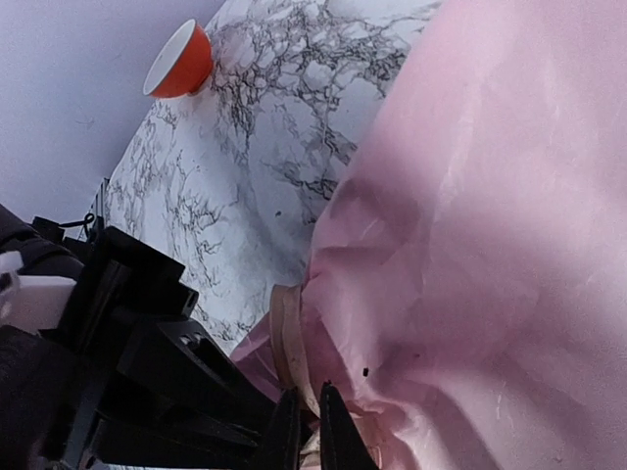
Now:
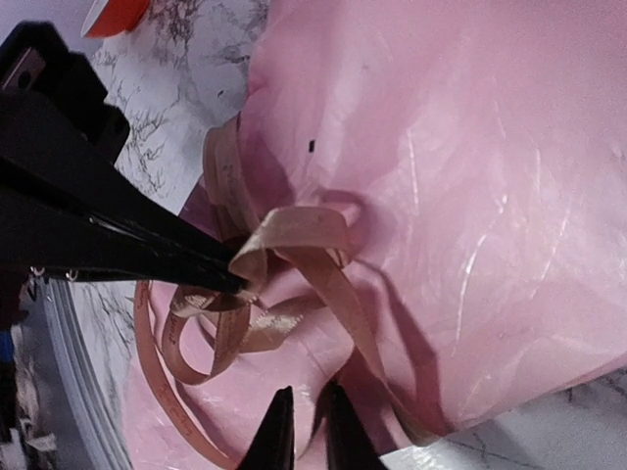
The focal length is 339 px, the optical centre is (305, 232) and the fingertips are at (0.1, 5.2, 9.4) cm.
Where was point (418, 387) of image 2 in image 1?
out of view
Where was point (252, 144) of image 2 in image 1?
[312, 327]
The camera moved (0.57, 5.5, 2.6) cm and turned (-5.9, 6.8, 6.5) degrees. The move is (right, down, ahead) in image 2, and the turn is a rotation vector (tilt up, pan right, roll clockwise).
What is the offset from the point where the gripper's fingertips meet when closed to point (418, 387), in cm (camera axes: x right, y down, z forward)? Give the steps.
Same point in image 1: out of view, so can't triangulate
Depth by eye: about 7.8 cm
Right of the camera: about 2.9 cm
Down from the camera: about 4.0 cm
From the fingertips = (right, down, depth) - fingertips = (2.9, 4.0, 7.8) - (0.1, 5.2, 9.4) = (2.8, -1.2, -1.6) cm
Would the fingertips close on that exact spot? maybe
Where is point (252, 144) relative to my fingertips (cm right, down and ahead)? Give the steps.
Same point in image 1: (312, 327)
Lens distortion: small
Without the rotation = (312, 327) rotated by (5.9, -6.8, -6.5) degrees = (281, 291)
Disparity in y = 291 - 144 = 147 px
Pixels from centre = 291 - 232 = 59 px
Depth = (focal length * move down - pixels from centre * move ahead) / disparity = (339 * 5.5 - 59 * 2.6) / 147 = (1864.5 - 153.4) / 147 = 1711.1 / 147 = 11.6 cm
Right of the camera = (x - centre x) * depth / focal length = (252 - 305) * 11.6 / 339 = -1.8 cm
Down from the camera = (y - centre y) * depth / focal length = (144 - 232) * 11.6 / 339 = -3.0 cm
From the fingertips = (right, down, depth) - fingertips = (-1.8, -3.0, 11.6) - (0.1, 5.2, 9.4) = (-1.9, -8.2, 2.2) cm
Would the fingertips close on that exact spot? no
